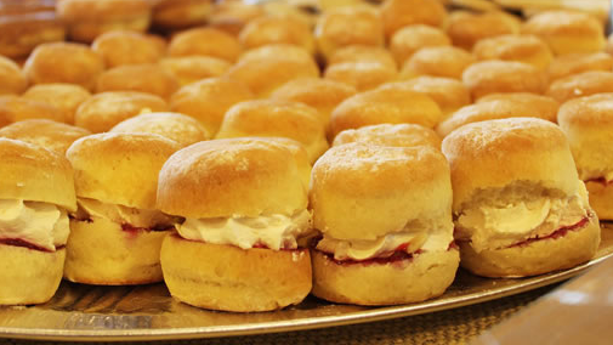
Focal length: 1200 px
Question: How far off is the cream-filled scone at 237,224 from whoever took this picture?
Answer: ~0.480 meters

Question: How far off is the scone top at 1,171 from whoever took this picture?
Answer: ~0.485 meters

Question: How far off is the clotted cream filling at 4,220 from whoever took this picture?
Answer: ~0.488 meters

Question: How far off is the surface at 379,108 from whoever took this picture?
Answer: ~0.598 meters

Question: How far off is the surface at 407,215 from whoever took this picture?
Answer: ~0.471 meters

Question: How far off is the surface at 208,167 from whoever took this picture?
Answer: ~0.480 meters

